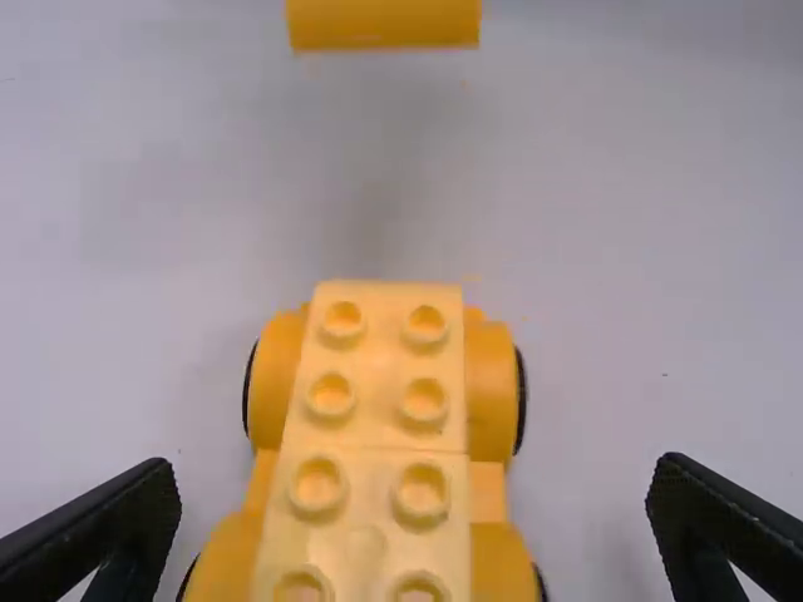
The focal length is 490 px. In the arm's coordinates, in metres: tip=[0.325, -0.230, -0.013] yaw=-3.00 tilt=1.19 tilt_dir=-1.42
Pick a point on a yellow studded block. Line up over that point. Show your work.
Yellow studded block: at (366, 526)
Where the gripper would land: (414, 483)
Offset right in the image ≈ -0.007 m
Offset up in the image ≈ -0.012 m
Image right, in the arm's axes = (cos(yaw), sin(yaw)) = (cos(-3.00), sin(-3.00)) = (-0.990, -0.141)
Image up, in the arm's axes = (-sin(yaw), cos(yaw)) = (0.141, -0.990)
Move = offset right * image right + offset up * image up = -0.007 * (-0.990, -0.141) + (-0.012) * (0.141, -0.990) = (0.005, 0.013) m
Target = tip + move = (0.325, -0.230) + (0.005, 0.013) = (0.330, -0.217) m
Distance to move = sqrt(0.005^2 + 0.013^2) = 0.014 m
Lined up before moving (within 0.02 m)? 0.014 < 0.02, so yes
